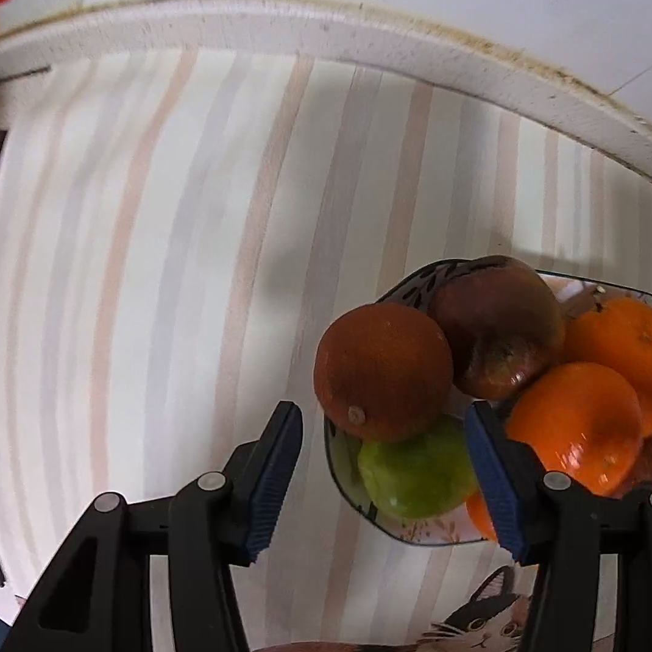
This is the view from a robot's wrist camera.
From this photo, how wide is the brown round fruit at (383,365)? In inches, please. 2.0 in
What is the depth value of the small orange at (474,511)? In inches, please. 6.5 in
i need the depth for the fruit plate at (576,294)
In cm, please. 20.1 cm
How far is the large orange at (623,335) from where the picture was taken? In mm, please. 160 mm
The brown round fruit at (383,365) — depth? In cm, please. 12.4 cm
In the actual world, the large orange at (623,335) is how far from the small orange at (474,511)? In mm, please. 117 mm
